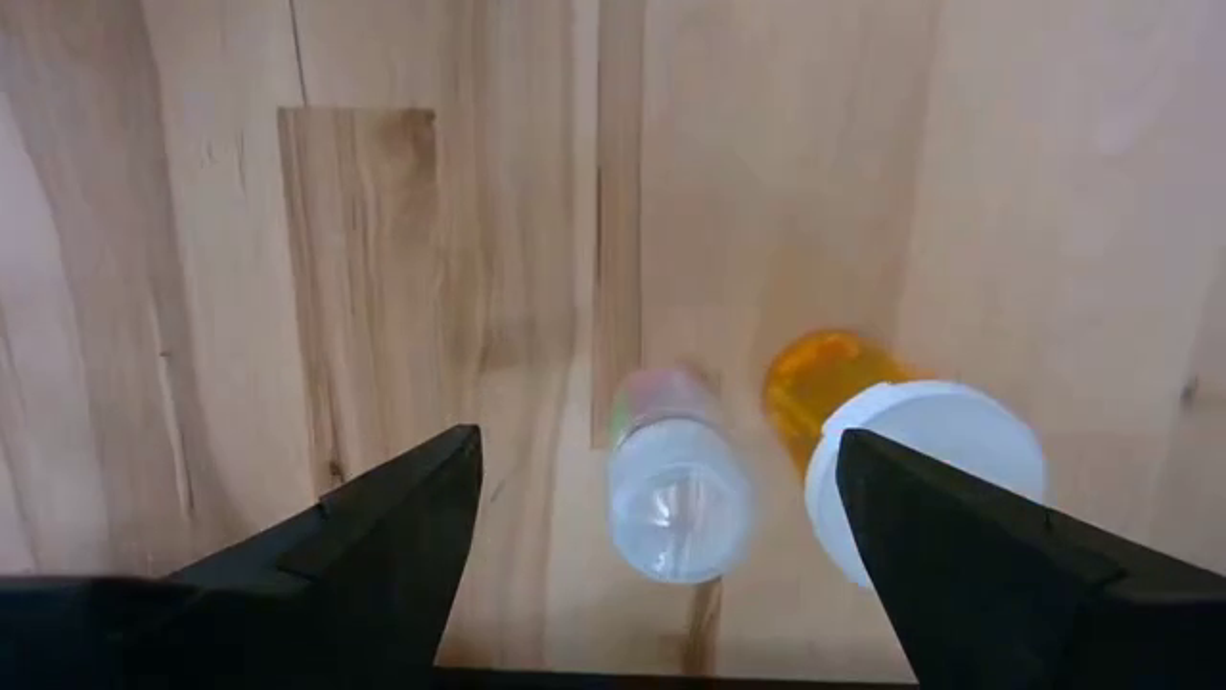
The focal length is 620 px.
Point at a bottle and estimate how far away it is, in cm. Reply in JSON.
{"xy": [679, 480], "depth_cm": 17.3}
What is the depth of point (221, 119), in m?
0.169
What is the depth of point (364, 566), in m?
0.065
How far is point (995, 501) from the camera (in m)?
0.076
